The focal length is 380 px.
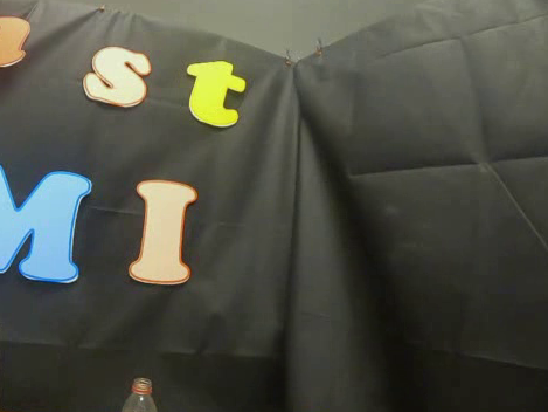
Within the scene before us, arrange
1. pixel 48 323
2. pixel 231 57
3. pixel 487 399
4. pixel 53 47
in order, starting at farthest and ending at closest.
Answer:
pixel 231 57, pixel 53 47, pixel 48 323, pixel 487 399

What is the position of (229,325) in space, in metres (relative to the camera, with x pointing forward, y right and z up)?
(0.919, -0.110, -0.350)

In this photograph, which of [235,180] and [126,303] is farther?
[235,180]

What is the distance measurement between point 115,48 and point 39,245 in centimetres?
71.8

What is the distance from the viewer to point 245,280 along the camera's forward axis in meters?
0.971

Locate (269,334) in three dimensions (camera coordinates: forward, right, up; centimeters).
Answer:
(94.9, -0.5, -38.4)

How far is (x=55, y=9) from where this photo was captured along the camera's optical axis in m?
0.935

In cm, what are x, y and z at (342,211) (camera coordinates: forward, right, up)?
(90.6, 16.8, -1.1)

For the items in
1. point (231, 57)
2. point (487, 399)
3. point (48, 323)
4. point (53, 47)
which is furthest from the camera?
point (231, 57)

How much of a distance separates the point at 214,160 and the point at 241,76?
0.377m

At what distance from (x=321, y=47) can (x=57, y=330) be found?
123.6 centimetres

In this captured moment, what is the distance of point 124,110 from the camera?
3.126ft

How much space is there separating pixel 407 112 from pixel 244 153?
51.0cm

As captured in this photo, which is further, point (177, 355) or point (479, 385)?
point (177, 355)

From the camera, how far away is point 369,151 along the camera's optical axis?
82.0 cm

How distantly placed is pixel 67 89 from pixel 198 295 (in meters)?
0.737

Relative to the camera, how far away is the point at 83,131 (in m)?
0.873

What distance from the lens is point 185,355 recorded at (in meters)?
0.850

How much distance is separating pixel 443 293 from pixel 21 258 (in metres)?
0.885

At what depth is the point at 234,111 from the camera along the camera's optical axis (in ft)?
3.752

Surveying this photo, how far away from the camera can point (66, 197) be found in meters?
0.802

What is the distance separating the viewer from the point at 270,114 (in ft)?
3.772

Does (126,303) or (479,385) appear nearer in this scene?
(479,385)
